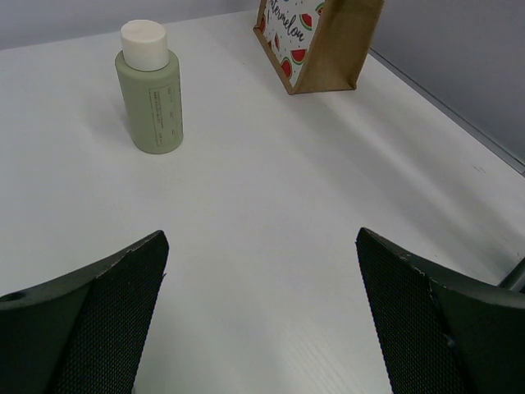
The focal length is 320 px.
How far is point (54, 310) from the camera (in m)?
0.071
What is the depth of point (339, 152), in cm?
48.9
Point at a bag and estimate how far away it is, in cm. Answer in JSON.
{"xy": [316, 41], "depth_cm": 48.2}
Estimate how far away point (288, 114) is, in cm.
51.8
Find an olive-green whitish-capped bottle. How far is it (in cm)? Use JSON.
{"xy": [146, 66], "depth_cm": 32.5}
